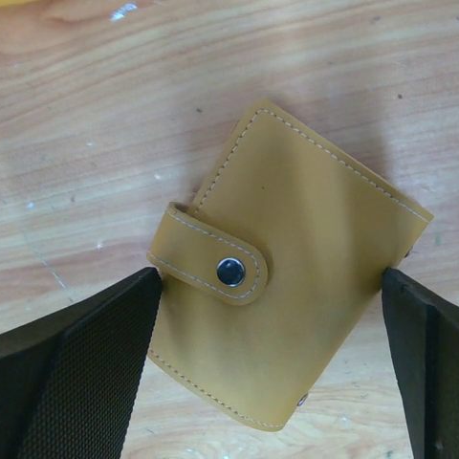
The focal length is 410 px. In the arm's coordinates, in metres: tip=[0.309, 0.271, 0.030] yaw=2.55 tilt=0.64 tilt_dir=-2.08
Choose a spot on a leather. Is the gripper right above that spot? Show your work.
Leather: at (293, 210)
Where the gripper would land: (271, 281)
Offset right in the image: about 0.008 m
Offset up in the image: about 0.027 m
Image right, in the arm's axes = (cos(yaw), sin(yaw)) = (cos(2.55), sin(2.55)) = (-0.830, 0.558)
Image up, in the arm's axes = (-sin(yaw), cos(yaw)) = (-0.558, -0.830)
Move = offset right * image right + offset up * image up = 0.008 * (-0.830, 0.558) + 0.027 * (-0.558, -0.830) = (-0.022, -0.018) m
Goal = tip + move = (0.309, 0.271) + (-0.022, -0.018) = (0.287, 0.253) m
Length of the move = sqrt((-0.022)^2 + (-0.018)^2) = 0.028 m
Lined up (within 0.02 m)? 0.028 >= 0.02, so no
